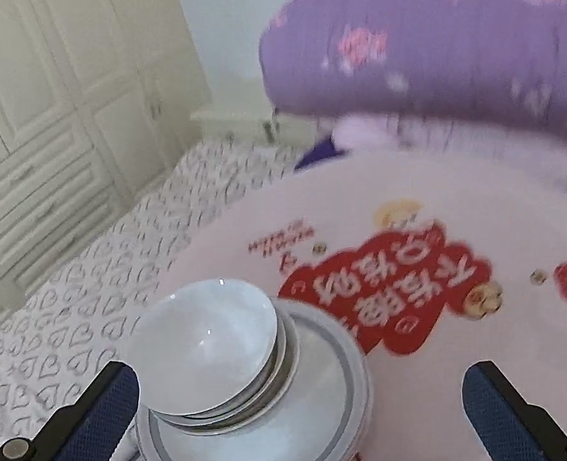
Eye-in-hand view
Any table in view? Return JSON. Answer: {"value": true}
